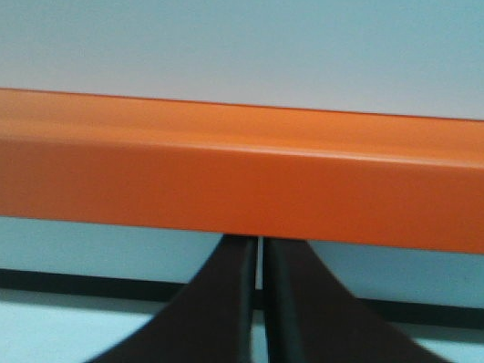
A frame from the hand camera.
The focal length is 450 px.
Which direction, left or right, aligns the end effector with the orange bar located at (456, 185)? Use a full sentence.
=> The lateral correction needed for the orange bar located at (456, 185) is to the right.
